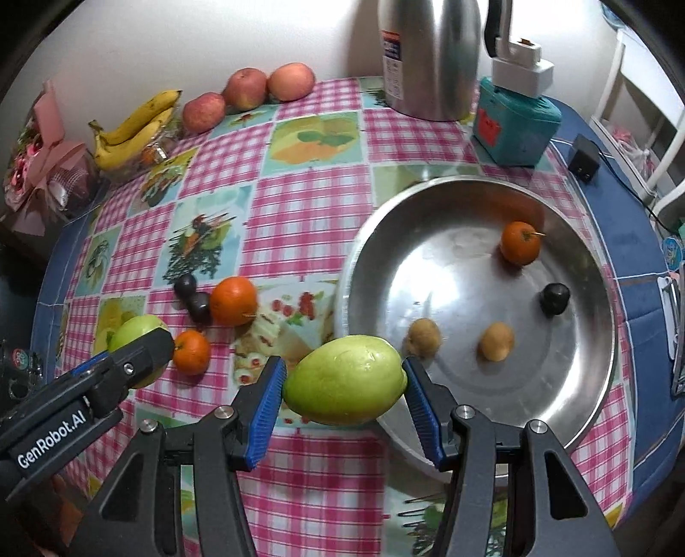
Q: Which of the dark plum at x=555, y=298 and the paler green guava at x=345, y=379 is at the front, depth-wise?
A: paler green guava
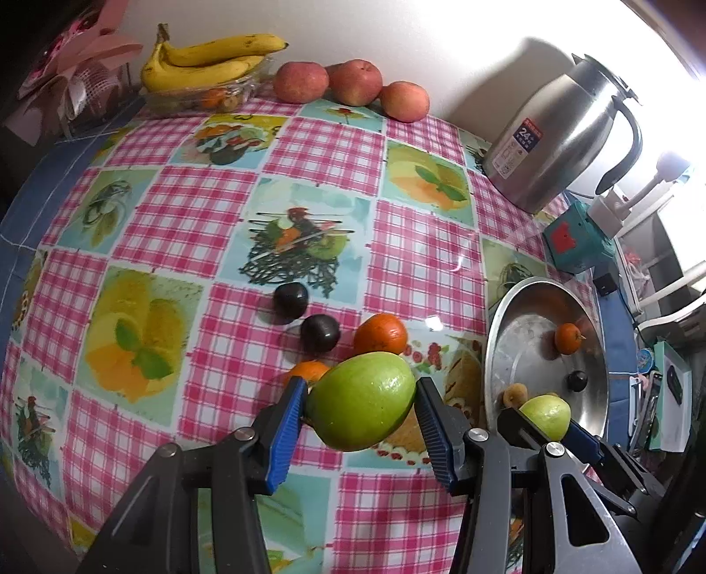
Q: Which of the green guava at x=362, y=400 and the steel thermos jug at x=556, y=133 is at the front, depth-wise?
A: green guava
